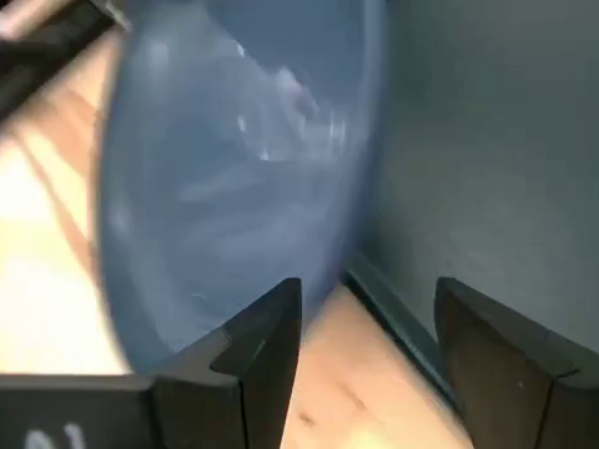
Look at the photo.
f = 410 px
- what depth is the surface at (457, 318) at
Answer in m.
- 0.086 m.
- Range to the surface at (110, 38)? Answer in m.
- 0.482 m.
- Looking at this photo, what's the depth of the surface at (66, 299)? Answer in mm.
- 362 mm.
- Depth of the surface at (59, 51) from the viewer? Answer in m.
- 0.471 m.
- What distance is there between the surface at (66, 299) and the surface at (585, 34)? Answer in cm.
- 47.0 cm.
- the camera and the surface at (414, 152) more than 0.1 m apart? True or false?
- True.
